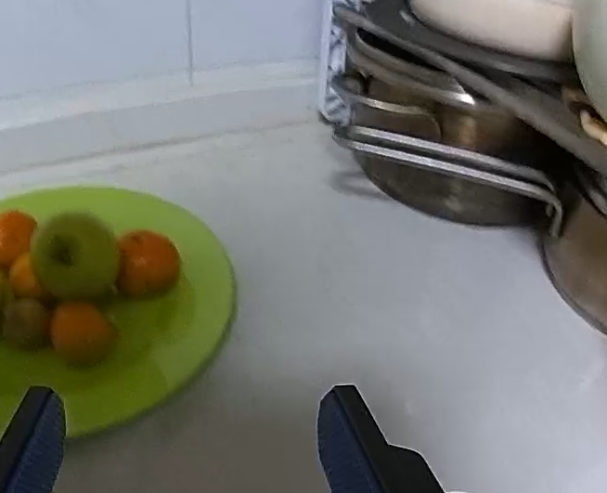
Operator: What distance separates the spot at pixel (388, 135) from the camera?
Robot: Roughly 0.385 metres
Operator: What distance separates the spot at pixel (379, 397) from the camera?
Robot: Roughly 0.296 metres
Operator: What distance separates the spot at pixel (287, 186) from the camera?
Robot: Roughly 0.456 metres
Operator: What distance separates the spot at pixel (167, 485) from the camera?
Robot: Roughly 0.241 metres
